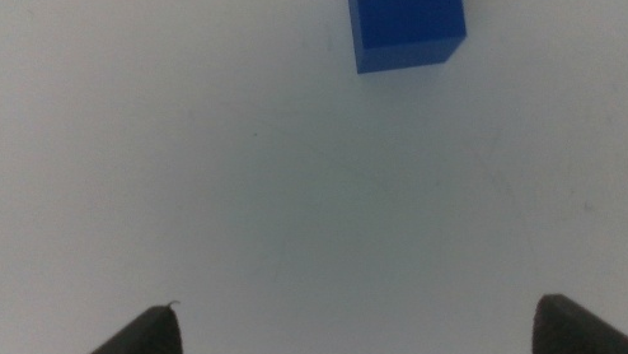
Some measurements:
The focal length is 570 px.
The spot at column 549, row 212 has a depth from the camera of 31.6 centimetres.
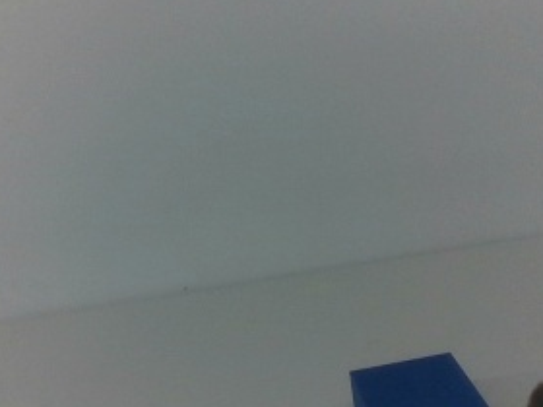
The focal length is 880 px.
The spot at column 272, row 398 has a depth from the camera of 50.4 centimetres.
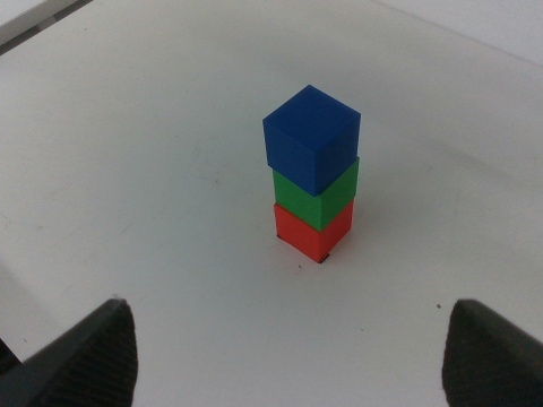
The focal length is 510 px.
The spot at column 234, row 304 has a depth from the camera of 44.9 centimetres.
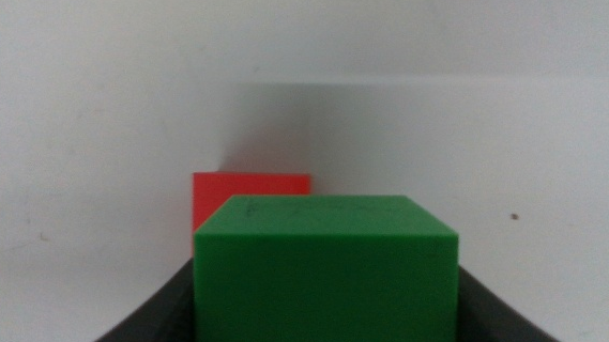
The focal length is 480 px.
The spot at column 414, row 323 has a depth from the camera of 10.1 centimetres.
